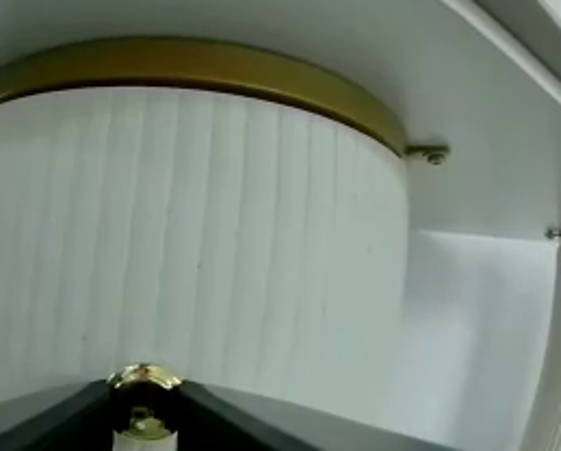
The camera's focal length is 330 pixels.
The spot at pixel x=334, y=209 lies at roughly 156 mm from the camera.
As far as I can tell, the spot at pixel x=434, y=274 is 773 mm from the camera.
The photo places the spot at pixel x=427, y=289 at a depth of 768 mm.
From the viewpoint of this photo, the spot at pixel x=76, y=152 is 110 mm away.
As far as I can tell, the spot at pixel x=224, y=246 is 124 mm from the camera.
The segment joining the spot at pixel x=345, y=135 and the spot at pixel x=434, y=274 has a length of 701 mm.
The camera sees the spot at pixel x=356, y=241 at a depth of 161 mm.
